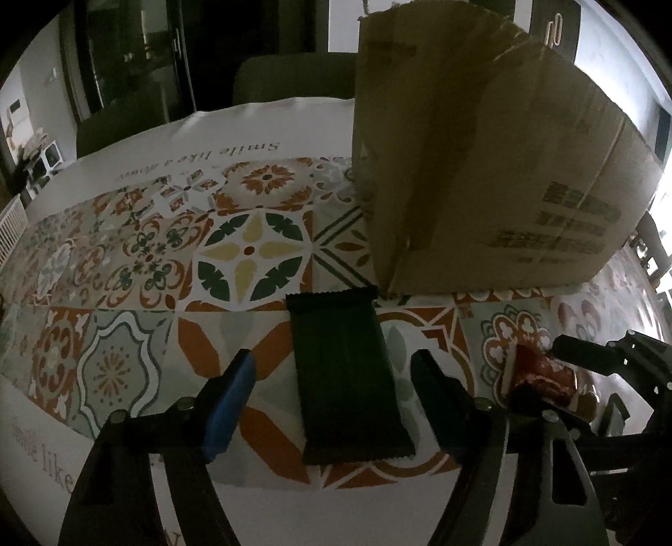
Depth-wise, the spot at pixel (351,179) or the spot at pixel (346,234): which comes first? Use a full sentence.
When the spot at pixel (351,179) and the spot at pixel (346,234) are compared by distance to the camera, the closer is the spot at pixel (346,234).

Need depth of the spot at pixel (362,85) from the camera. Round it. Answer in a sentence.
The camera's distance to the spot at pixel (362,85) comes out to 13 centimetres.

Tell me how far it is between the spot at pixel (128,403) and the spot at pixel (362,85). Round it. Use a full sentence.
A string stretched from the spot at pixel (128,403) to the spot at pixel (362,85) would measure 25 centimetres.

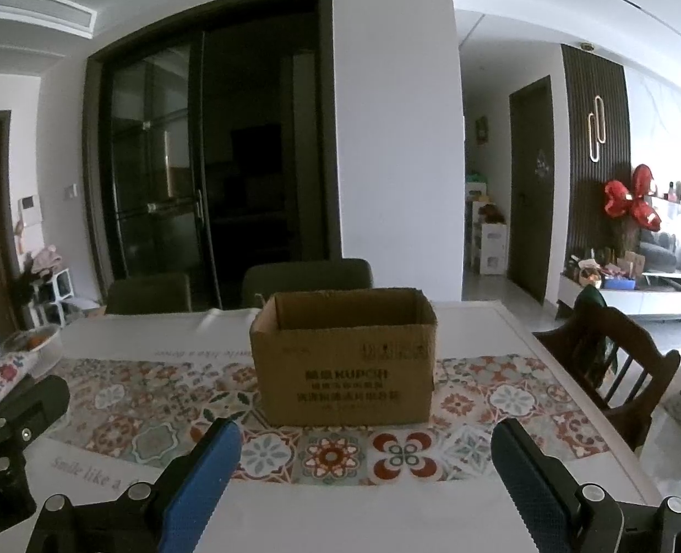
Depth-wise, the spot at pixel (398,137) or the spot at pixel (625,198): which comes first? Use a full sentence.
When the spot at pixel (398,137) and the spot at pixel (625,198) are compared by distance to the camera, the closer is the spot at pixel (398,137).

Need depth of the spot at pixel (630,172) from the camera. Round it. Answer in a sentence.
The camera's distance to the spot at pixel (630,172) comes out to 194 centimetres.

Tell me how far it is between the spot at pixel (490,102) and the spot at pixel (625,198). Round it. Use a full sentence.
A string stretched from the spot at pixel (490,102) to the spot at pixel (625,198) would measure 216 centimetres.

